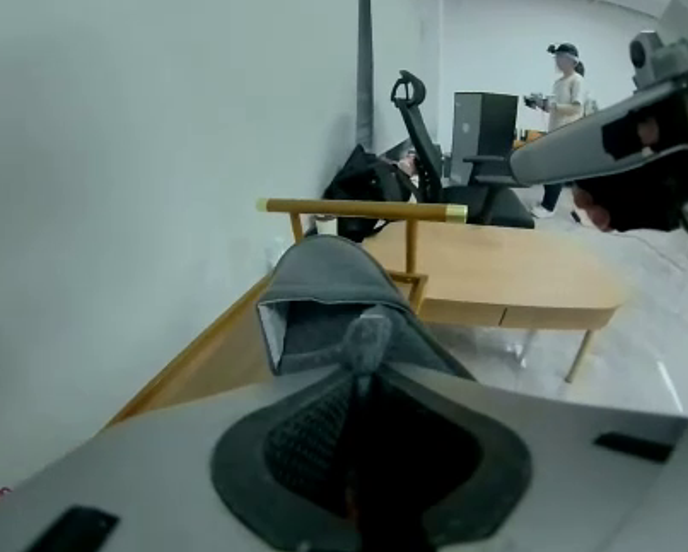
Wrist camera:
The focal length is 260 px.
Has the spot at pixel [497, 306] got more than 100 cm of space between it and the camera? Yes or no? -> no
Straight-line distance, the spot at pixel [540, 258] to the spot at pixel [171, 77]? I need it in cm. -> They're about 120.3 cm apart.
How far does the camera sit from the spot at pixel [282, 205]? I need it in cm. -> About 48.5 cm from the camera.
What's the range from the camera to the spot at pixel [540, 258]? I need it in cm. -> Estimated at 80.6 cm.
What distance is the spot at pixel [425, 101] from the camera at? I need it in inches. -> 94.8 in, roughly.
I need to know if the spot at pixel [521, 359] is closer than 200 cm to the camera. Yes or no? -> yes
